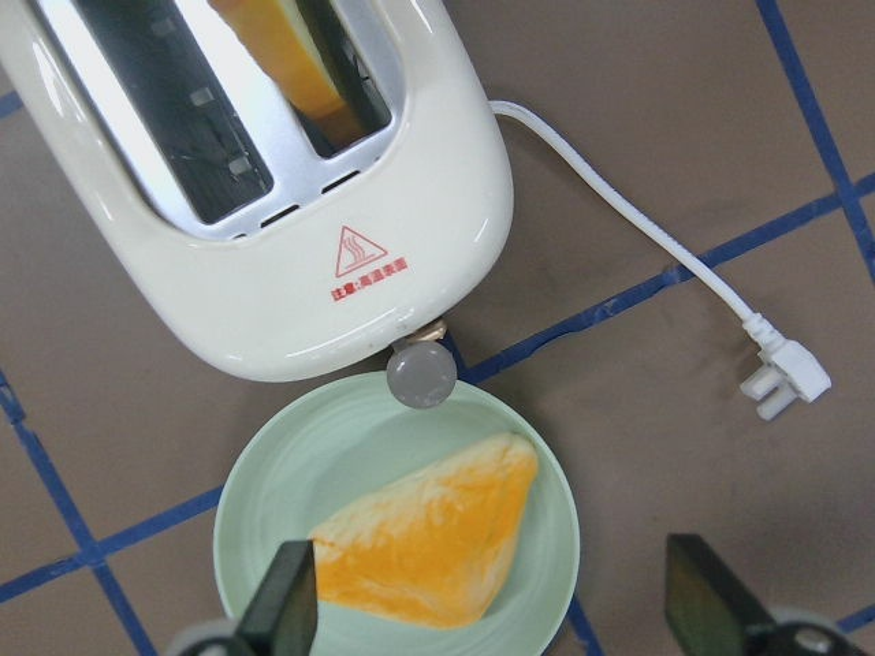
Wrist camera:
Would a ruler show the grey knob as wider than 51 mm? Nope.
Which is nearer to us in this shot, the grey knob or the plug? grey knob
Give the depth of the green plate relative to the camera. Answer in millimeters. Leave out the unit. 351
